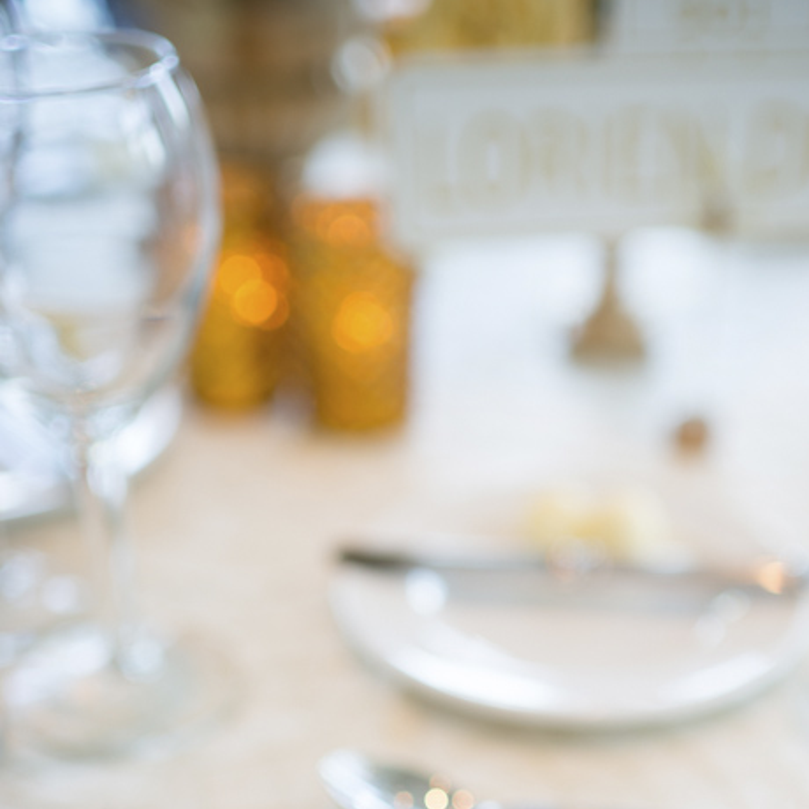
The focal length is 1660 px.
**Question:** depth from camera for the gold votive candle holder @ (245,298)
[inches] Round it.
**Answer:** 22

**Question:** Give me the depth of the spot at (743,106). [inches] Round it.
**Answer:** 20

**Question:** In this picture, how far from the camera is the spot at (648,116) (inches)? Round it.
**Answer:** 20

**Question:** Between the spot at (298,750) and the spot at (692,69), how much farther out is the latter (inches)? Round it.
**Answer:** 3

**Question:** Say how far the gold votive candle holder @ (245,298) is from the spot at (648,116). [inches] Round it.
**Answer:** 6

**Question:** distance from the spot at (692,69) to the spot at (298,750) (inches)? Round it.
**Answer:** 10

